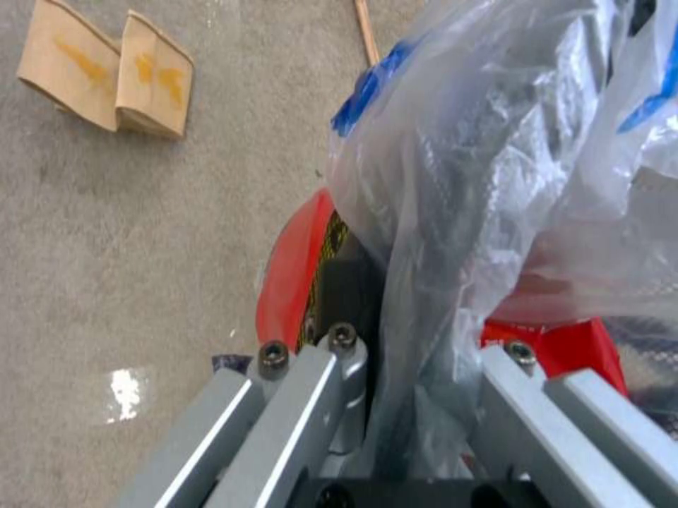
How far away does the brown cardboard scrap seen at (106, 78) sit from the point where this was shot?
35.9 cm
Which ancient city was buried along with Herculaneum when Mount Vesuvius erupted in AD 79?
Pompeii
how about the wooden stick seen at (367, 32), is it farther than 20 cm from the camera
yes
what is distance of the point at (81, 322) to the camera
37.4 cm
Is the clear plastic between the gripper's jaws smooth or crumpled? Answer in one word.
Crumpled
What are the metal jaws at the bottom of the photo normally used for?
They are used to grasp and hold objects.
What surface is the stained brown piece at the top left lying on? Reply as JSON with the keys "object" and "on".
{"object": "stained brown piece", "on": "floor"}
